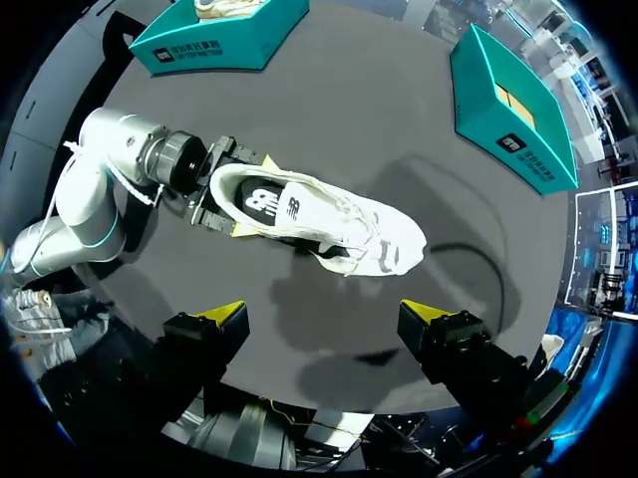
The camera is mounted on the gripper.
Between the surface at <299, 207> and the surface at <383, 388>, the distance is thirty-seven centimetres.
Along the camera's viewing axis, the surface at <504, 227> is thirty-three centimetres out.
The depth of the surface at <208, 262> is thirty-one centimetres.
From the viewpoint of this photo, the surface at <167, 119> is thirty-two centimetres away.
Depth-wise, the surface at <249, 278> exceeds the surface at <242, 217> by eight centimetres.
